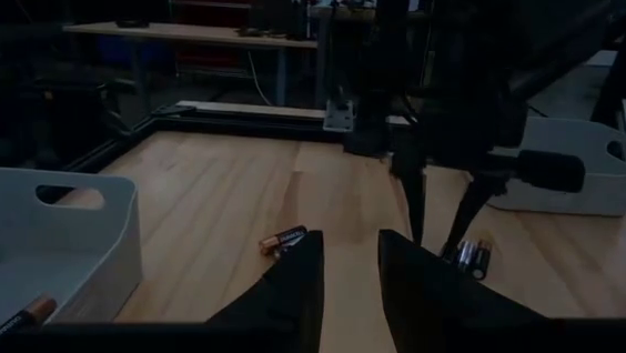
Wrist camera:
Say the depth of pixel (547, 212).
approximately 42.3cm
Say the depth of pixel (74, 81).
approximately 211.5cm
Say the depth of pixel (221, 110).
approximately 67.8cm
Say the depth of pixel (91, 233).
approximately 29.7cm
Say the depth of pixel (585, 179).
approximately 39.2cm
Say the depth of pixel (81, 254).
approximately 30.6cm
